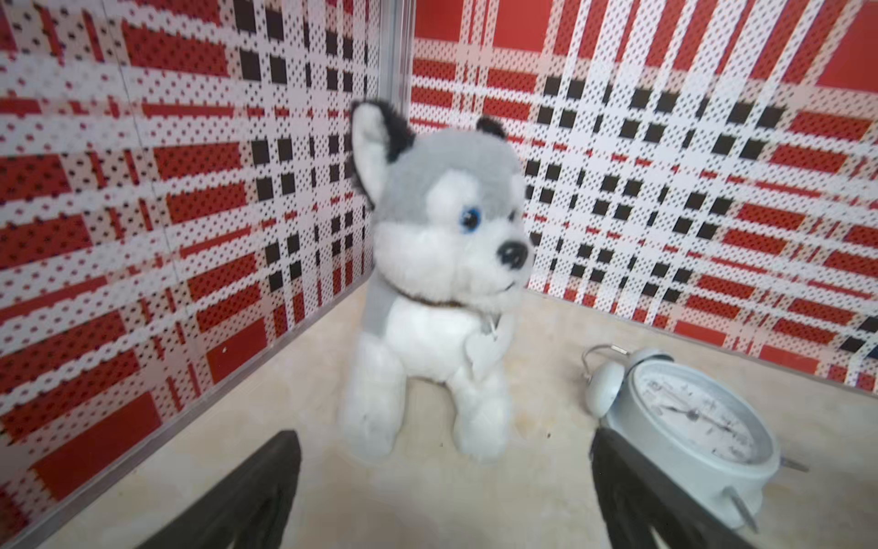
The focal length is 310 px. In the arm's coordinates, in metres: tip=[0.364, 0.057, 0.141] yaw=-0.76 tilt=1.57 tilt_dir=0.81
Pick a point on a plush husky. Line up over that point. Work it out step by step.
Plush husky: at (442, 286)
Going straight down, the gripper lands: below the image
Offset right in the image ~ 0.000 m
Offset up in the image ~ 0.100 m
Image right, in the arm's axes = (cos(yaw), sin(yaw)) = (cos(-0.76), sin(-0.76)) = (0.725, -0.689)
Image up, in the arm's axes = (-sin(yaw), cos(yaw)) = (0.689, 0.725)
Move = offset right * image right + offset up * image up = 0.000 * (0.725, -0.689) + 0.100 * (0.689, 0.725) = (0.069, 0.072) m
Target = tip + move = (0.364, 0.057) + (0.069, 0.072) = (0.433, 0.129) m
Distance to move = sqrt(0.069**2 + 0.072**2) = 0.100 m
Lined up already (within 0.02 m)? 0.100 >= 0.02, so no
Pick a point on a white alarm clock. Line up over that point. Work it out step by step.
White alarm clock: at (688, 417)
Going straight down, the gripper lands: below the image
Offset right in the image ~ 0.218 m
Offset up in the image ~ 0.115 m
Image right, in the arm's axes = (cos(yaw), sin(yaw)) = (cos(-0.76), sin(-0.76)) = (0.725, -0.689)
Image up, in the arm's axes = (-sin(yaw), cos(yaw)) = (0.689, 0.725)
Move = offset right * image right + offset up * image up = 0.218 * (0.725, -0.689) + 0.115 * (0.689, 0.725) = (0.237, -0.067) m
Target = tip + move = (0.364, 0.057) + (0.237, -0.067) = (0.601, -0.010) m
Distance to move = sqrt(0.237**2 + (-0.067)**2) = 0.246 m
Lined up already (within 0.02 m)? 0.246 >= 0.02, so no
